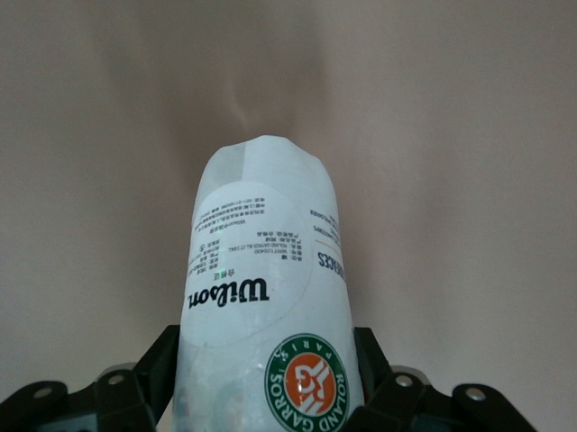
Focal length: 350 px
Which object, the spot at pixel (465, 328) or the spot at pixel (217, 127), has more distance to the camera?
The spot at pixel (465, 328).
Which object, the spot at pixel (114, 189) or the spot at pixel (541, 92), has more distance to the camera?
The spot at pixel (114, 189).
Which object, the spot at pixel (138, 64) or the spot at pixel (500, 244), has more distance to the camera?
The spot at pixel (500, 244).
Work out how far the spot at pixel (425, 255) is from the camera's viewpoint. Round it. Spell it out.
Thirty-one centimetres.
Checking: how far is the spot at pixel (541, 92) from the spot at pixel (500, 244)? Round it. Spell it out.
Thirteen centimetres.
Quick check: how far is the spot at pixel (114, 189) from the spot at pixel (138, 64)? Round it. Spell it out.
Eleven centimetres.
